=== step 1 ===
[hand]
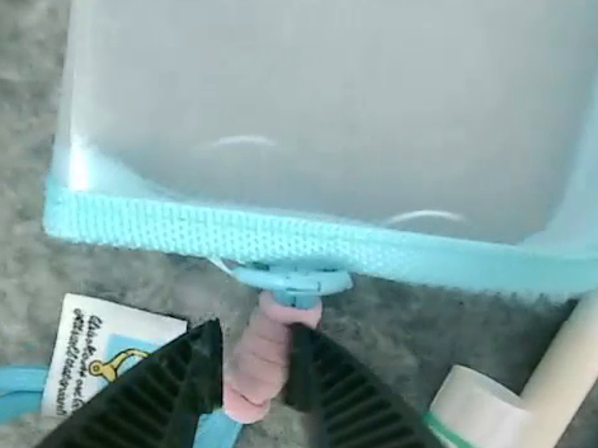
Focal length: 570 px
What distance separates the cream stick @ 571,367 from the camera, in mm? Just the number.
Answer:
135
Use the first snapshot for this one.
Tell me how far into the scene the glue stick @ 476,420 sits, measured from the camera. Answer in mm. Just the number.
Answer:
128
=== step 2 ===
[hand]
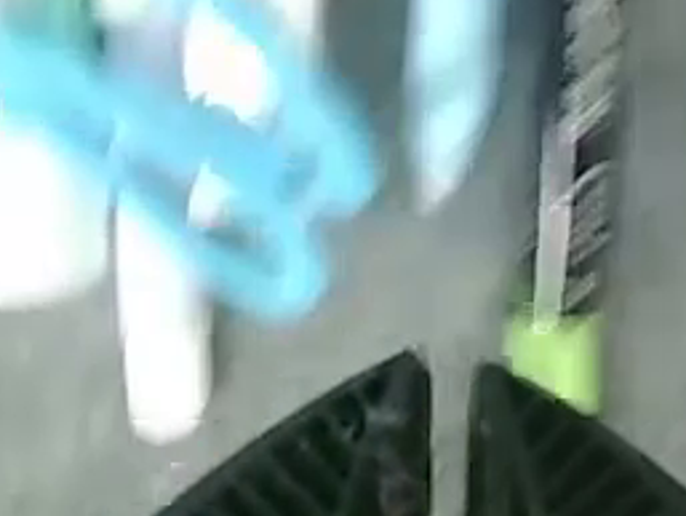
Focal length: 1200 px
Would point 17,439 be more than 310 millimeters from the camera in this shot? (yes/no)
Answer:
No.
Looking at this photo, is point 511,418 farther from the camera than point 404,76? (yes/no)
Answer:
No.
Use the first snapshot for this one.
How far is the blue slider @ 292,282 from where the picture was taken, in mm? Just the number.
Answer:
112
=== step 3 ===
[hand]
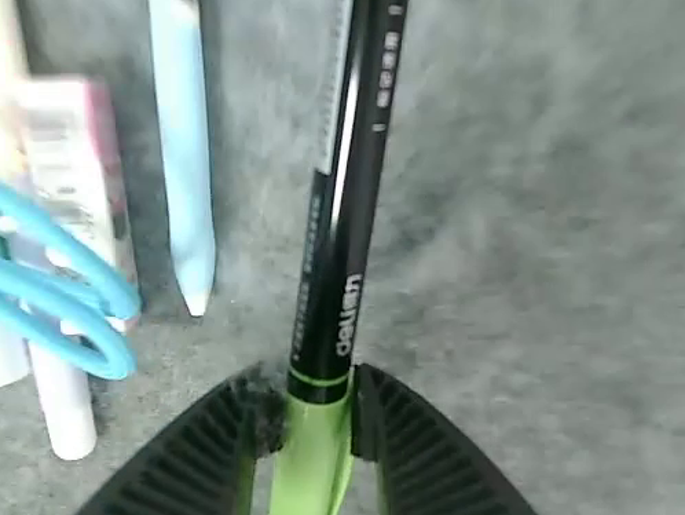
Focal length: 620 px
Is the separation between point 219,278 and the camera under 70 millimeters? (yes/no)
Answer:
No.
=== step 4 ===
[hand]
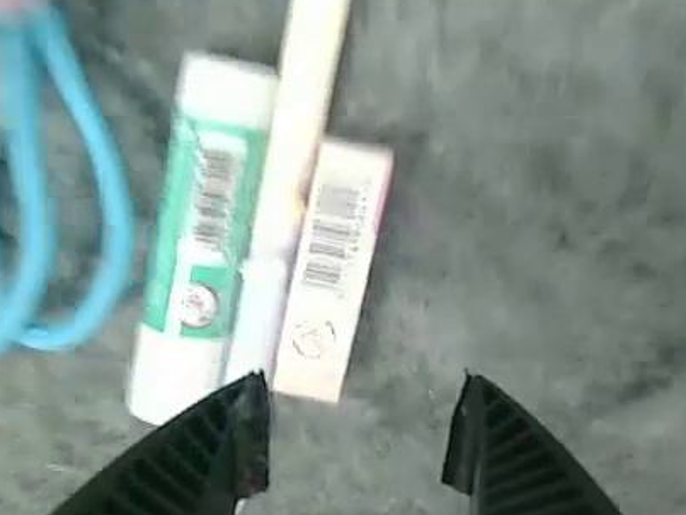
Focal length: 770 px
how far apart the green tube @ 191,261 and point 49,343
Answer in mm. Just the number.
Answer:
45
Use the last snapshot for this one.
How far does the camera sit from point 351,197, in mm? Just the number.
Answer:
165
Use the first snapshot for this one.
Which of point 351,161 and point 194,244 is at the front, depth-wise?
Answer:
point 194,244
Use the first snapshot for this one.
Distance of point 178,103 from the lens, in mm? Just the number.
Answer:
128
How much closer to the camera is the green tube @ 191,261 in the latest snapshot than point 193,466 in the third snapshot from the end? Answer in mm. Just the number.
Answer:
27
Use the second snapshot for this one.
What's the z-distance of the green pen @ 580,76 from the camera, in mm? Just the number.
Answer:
156
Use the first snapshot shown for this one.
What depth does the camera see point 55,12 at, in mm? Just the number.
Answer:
124
